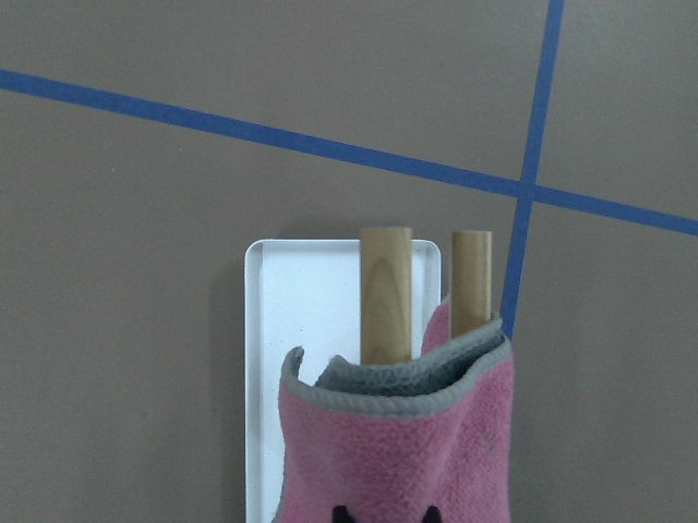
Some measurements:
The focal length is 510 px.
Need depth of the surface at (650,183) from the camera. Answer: ~0.316 m.
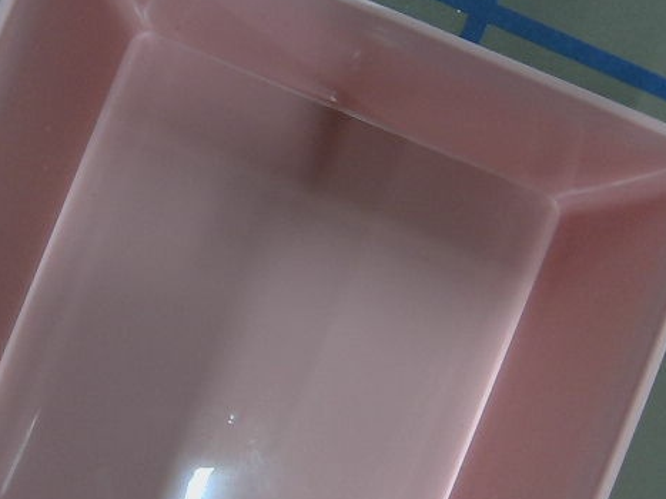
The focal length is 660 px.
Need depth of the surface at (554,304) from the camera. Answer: ~0.301 m.
